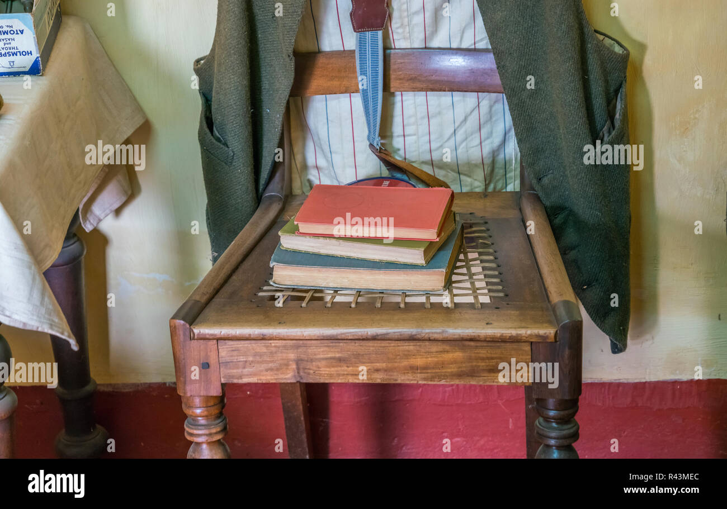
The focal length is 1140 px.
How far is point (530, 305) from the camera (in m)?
1.347
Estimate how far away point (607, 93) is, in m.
1.579
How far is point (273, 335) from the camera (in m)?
1.324
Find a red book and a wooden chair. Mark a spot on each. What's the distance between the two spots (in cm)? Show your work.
Red book: pixel (375, 211), depth: about 141.0 cm
Wooden chair: pixel (377, 325), depth: about 132.1 cm
Offset across the image: about 13.6 cm
Depth offset = 141.0 - 132.1 = 8.9 cm
Total distance = sqrt(offset across the image^2 + depth offset^2) = sqrt(13.6^2 + 8.9^2) = 16.3 cm
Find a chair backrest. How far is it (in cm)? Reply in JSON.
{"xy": [395, 77], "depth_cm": 164.8}
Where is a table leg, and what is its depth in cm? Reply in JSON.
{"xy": [72, 360], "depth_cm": 182.2}
